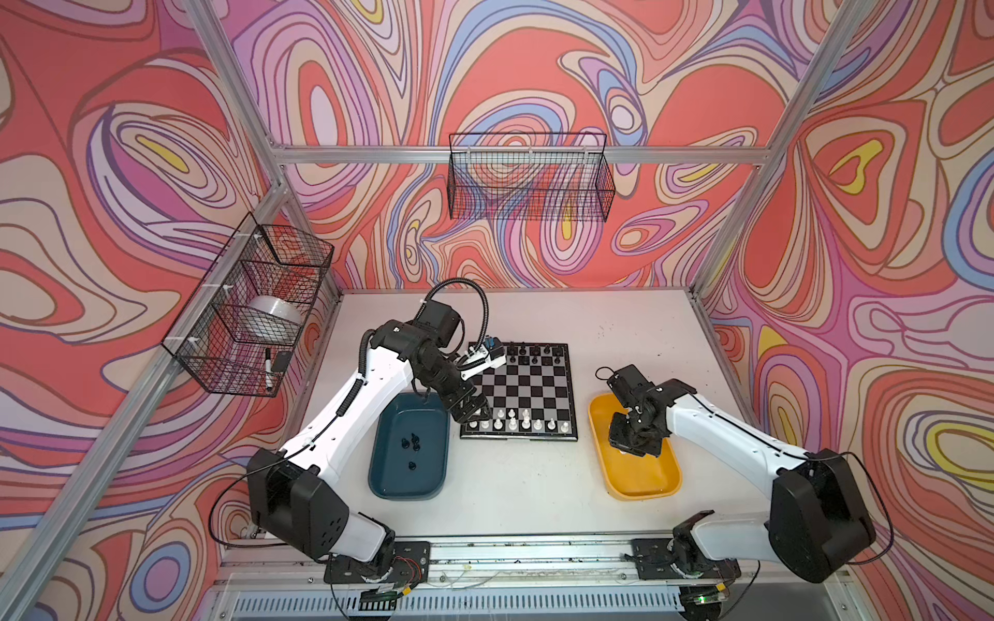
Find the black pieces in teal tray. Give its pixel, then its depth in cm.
(415, 443), 89.2 cm
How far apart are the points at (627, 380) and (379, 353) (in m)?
0.450
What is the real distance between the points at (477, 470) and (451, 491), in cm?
7.6
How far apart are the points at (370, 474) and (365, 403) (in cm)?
40.4
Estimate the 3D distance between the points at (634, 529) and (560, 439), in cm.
23.5
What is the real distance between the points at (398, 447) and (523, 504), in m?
0.314
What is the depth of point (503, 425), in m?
0.920
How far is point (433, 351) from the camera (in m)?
0.576
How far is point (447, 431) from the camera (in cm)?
86.3
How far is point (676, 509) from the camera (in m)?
0.816
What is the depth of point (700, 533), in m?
0.633
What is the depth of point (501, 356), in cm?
69.9
